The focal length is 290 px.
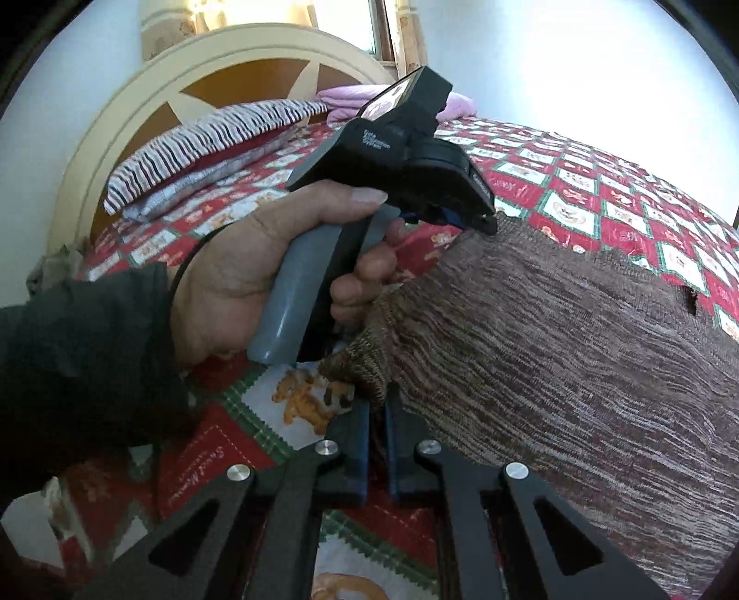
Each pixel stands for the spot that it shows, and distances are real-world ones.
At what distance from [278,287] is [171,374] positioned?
0.259ft

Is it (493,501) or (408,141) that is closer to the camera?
(493,501)

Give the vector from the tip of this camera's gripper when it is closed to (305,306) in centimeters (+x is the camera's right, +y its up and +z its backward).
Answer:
(-3.5, 4.2, -1.1)

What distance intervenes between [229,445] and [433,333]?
13.4cm

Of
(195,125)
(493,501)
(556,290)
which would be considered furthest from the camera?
(195,125)

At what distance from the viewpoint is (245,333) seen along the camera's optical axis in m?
0.15

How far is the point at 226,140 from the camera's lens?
0.49 metres

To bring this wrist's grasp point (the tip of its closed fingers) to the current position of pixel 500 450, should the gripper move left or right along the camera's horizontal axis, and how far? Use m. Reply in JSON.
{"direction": "right", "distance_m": 0.060}

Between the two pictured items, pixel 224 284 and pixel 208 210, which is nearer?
pixel 224 284

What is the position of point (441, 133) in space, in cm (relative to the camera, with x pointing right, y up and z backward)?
(18.4, 48.7, -62.5)

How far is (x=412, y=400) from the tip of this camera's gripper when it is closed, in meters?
0.02

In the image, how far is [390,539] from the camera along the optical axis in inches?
3.69

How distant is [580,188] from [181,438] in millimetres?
600

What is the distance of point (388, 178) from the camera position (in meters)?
0.12

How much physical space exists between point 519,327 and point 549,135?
1050 millimetres

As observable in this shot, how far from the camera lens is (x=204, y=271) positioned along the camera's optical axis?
0.13 meters

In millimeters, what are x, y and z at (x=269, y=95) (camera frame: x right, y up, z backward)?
(-395, 852, -793)

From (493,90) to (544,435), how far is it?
1808 millimetres

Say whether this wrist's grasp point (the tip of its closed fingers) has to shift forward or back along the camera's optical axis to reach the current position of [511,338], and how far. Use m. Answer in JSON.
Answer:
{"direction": "forward", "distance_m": 0.029}

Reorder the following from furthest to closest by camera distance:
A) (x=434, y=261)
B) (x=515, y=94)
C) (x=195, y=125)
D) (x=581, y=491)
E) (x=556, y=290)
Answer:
1. (x=515, y=94)
2. (x=195, y=125)
3. (x=434, y=261)
4. (x=556, y=290)
5. (x=581, y=491)

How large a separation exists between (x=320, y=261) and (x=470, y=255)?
0.13 m

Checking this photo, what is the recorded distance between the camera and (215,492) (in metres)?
0.05

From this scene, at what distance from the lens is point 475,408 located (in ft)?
0.43

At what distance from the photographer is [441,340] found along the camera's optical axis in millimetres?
161

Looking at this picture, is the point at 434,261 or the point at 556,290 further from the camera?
the point at 434,261

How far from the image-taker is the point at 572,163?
0.45m

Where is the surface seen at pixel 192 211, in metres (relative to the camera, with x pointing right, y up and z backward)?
(-0.313, 0.185, -0.399)
